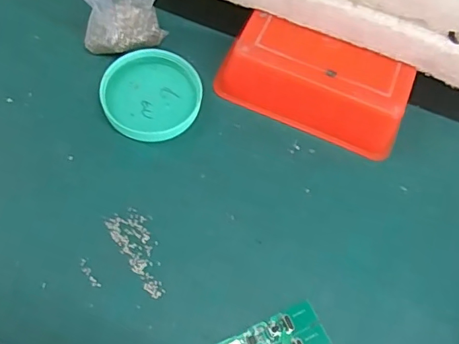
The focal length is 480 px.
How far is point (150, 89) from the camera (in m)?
0.317
